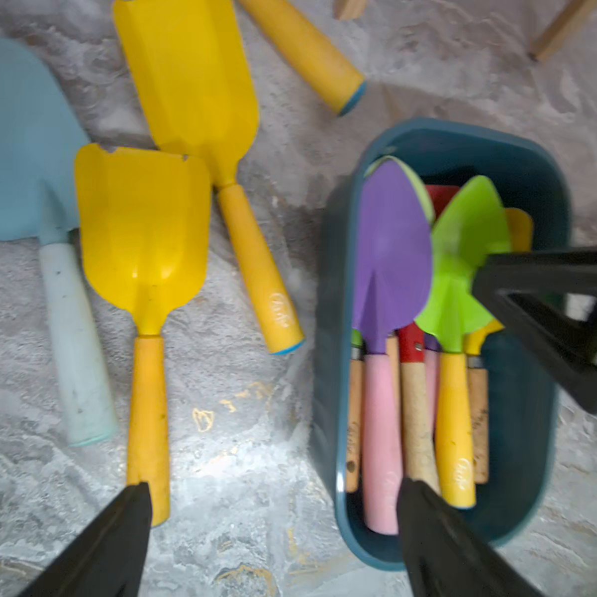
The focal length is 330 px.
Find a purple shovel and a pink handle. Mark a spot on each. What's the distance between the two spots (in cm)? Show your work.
Purple shovel: pixel (394, 245), depth ≈ 21.3 cm
Pink handle: pixel (380, 415), depth ≈ 20.9 cm
Gap across the image ≈ 10.1 cm
Depth gap = 21.3 − 20.9 = 0.4 cm
Straight-line distance = √(gap across the image² + depth gap²) = √(10.1² + 0.4²) = 10.1 cm
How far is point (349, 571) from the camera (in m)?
0.265
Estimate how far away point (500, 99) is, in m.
0.271
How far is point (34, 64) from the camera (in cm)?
18.0
